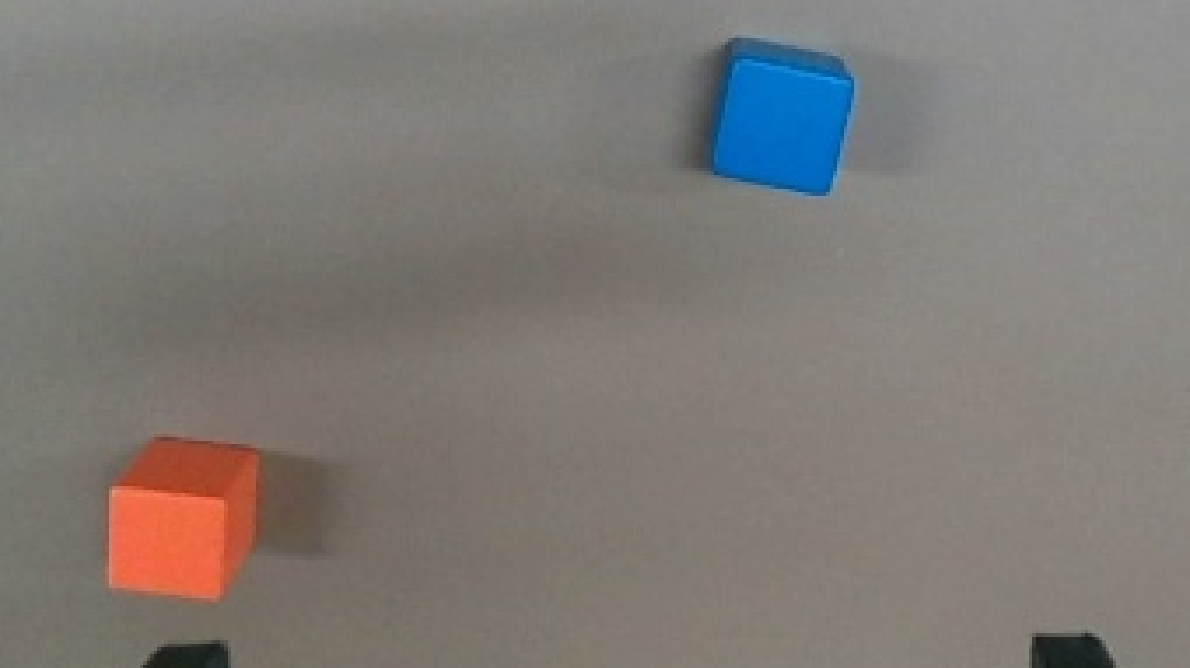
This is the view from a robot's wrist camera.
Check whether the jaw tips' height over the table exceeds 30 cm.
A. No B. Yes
B. Yes
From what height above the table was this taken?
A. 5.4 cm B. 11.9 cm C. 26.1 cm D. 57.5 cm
D. 57.5 cm
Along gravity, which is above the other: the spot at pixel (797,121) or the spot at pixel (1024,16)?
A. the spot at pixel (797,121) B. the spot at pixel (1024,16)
A. the spot at pixel (797,121)
